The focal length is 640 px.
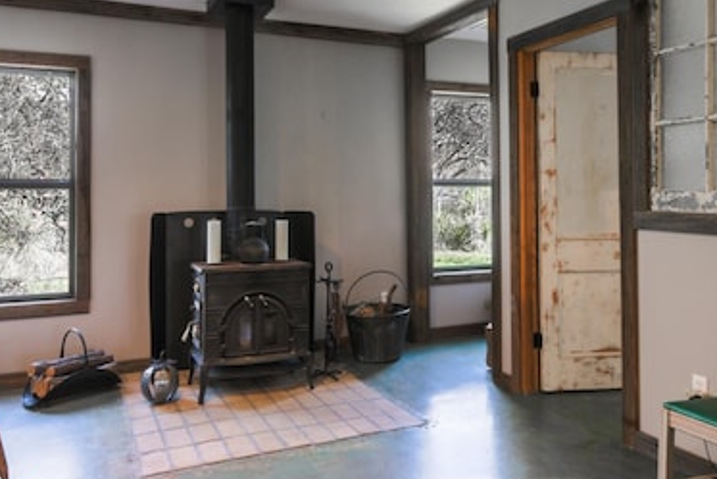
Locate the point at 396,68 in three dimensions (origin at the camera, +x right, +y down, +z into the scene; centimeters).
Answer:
(31, -138, 508)

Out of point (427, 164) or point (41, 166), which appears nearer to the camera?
point (41, 166)

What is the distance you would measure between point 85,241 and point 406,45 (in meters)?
2.78

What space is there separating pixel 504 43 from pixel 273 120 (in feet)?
5.84

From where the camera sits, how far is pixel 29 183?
4191mm

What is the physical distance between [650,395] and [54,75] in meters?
3.98

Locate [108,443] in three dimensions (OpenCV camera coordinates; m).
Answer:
(-1.19, 0.97, 3.21)

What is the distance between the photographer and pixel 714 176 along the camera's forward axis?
257 centimetres

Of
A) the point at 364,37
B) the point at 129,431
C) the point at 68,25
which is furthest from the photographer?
the point at 364,37

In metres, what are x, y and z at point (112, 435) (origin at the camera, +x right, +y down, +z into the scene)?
(-1.21, 0.96, 3.31)

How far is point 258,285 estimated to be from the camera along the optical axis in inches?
154

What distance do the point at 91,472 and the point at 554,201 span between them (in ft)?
9.17

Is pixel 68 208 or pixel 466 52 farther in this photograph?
pixel 466 52

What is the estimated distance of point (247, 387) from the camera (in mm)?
4074

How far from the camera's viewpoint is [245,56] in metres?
4.10

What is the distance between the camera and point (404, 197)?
515 cm

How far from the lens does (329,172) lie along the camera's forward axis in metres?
4.92

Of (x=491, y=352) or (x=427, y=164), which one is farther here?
(x=427, y=164)

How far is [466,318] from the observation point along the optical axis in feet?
17.6

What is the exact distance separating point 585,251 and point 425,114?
1.81m

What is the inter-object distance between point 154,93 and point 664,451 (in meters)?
3.67

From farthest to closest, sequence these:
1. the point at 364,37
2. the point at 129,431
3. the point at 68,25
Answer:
the point at 364,37
the point at 68,25
the point at 129,431

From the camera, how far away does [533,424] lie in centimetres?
341
